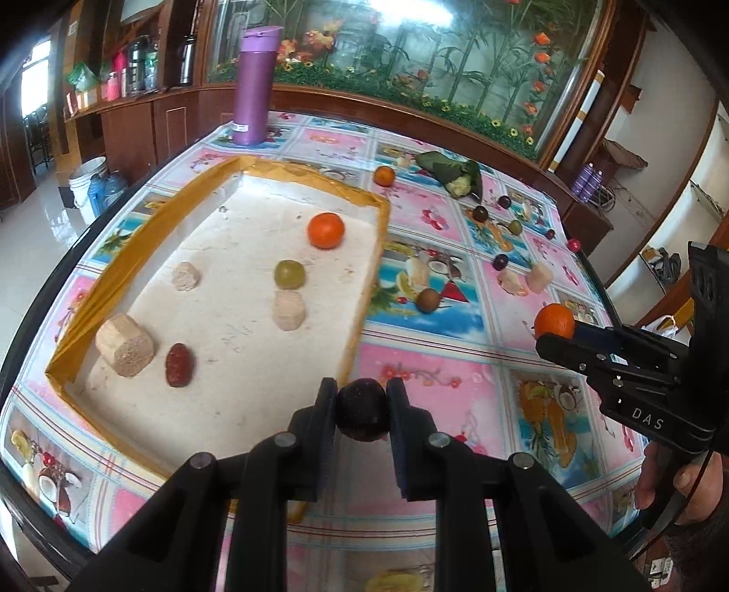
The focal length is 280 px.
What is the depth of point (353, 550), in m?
0.120
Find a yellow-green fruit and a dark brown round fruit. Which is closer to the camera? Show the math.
Yellow-green fruit: at (290, 276), depth: about 21.3 cm
Dark brown round fruit: at (479, 212), depth: about 38.5 cm
Depths: 21.3 < 38.5
Closer to the camera: yellow-green fruit
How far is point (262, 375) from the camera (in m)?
0.177
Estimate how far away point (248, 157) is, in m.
0.258
